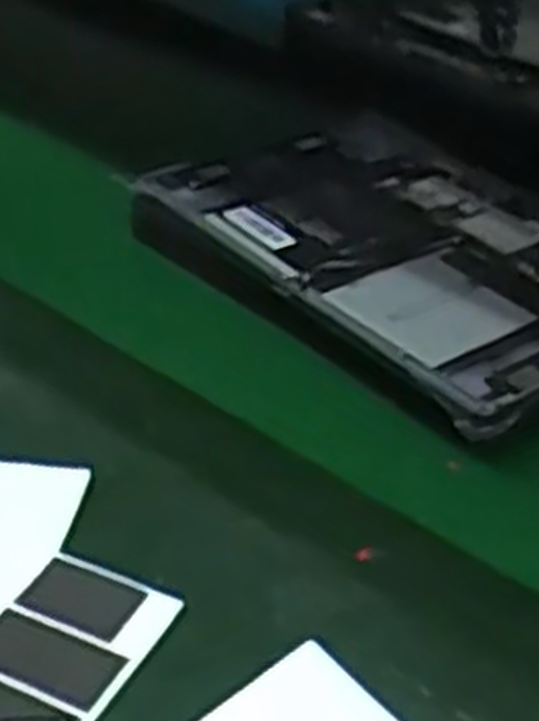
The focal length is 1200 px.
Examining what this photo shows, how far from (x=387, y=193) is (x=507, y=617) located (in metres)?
0.300

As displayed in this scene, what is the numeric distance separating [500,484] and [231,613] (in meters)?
0.141

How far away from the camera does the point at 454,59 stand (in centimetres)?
84.6

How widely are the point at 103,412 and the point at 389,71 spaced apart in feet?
1.451

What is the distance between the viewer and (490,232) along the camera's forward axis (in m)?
0.615

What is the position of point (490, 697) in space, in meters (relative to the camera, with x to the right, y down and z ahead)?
(0.072, 0.111, 0.386)

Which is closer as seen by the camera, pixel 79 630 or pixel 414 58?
pixel 79 630

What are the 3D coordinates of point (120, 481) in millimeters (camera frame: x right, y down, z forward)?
(-58, 48, 476)

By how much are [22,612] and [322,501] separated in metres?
0.121

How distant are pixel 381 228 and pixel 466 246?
0.150 feet

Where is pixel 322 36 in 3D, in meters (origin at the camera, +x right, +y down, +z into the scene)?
(0.040, -0.239, 0.897)

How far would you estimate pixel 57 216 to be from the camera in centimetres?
63.5

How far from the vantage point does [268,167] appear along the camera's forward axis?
0.686 m

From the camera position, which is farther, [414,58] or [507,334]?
[414,58]

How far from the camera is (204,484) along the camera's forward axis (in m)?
0.473

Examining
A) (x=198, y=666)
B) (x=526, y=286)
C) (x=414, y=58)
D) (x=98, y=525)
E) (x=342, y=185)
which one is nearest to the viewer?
(x=198, y=666)

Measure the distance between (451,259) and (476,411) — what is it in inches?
5.07

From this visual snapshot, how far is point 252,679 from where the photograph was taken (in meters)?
0.389

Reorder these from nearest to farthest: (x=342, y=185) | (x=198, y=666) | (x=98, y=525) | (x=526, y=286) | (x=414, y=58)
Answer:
(x=198, y=666), (x=98, y=525), (x=526, y=286), (x=342, y=185), (x=414, y=58)

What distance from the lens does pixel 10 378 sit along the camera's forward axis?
20.75 inches

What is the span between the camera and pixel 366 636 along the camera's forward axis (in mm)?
408

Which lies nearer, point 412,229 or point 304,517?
point 304,517

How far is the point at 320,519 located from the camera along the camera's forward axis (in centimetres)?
45.7
